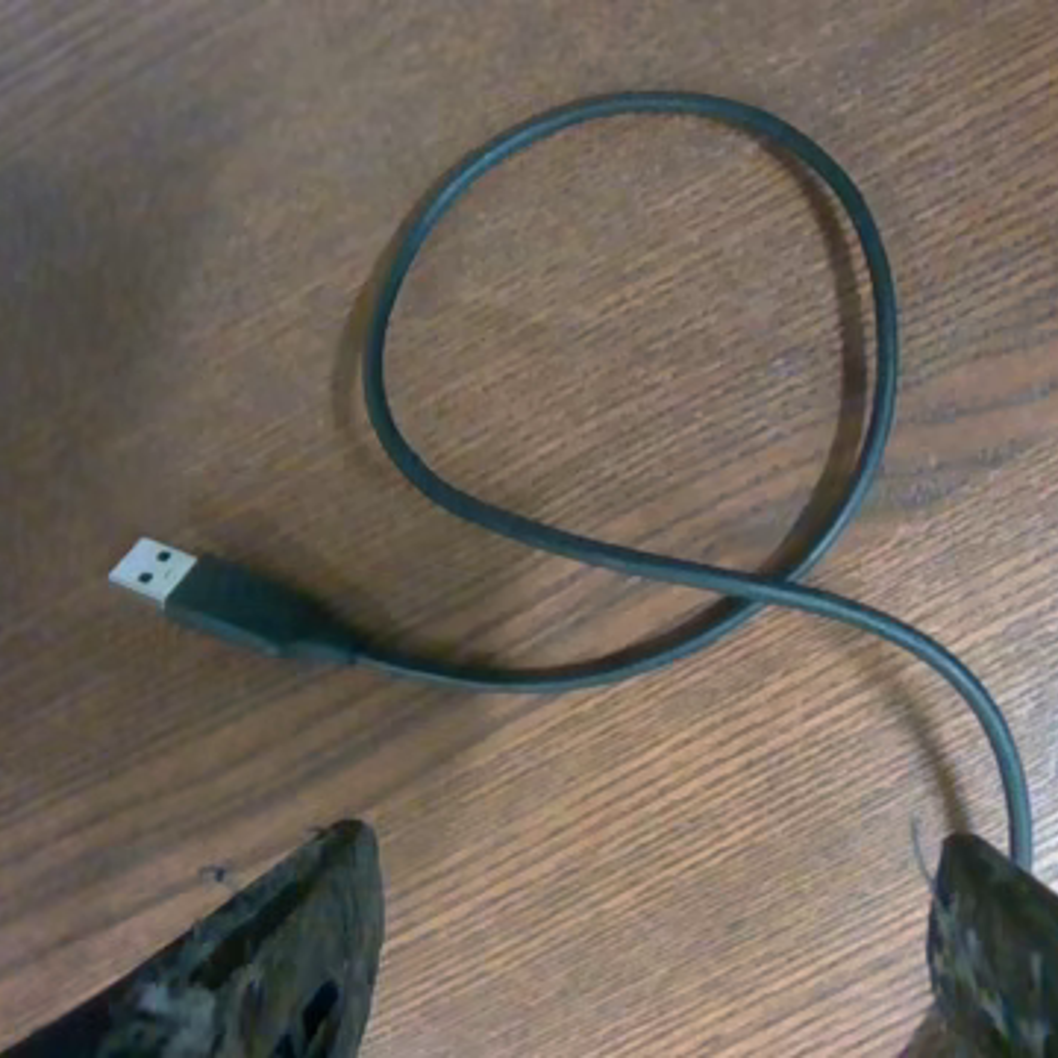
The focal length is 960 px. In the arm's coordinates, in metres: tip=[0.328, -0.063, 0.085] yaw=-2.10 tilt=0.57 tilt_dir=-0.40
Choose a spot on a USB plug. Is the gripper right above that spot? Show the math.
USB plug: pixel (163, 574)
Spot straight below the gripper: (706, 769)
Gap right in the image ~ -0.113 m
Gap up in the image ~ 0.038 m
Image right, in the arm's axes = (cos(yaw), sin(yaw)) = (cos(-2.10), sin(-2.10)) = (-0.505, -0.863)
Image up, in the arm's axes = (-sin(yaw), cos(yaw)) = (0.863, -0.505)
Move = gap right * image right + gap up * image up = -0.113 * (-0.505, -0.863) + 0.038 * (0.863, -0.505) = (0.090, 0.078) m
New position = tip + move = (0.328, -0.063) + (0.090, 0.078) = (0.418, 0.015) m
Length of the move = sqrt(0.090**2 + 0.078**2) = 0.119 m
Lined up (within 0.02 m)? 0.119 >= 0.02, so no
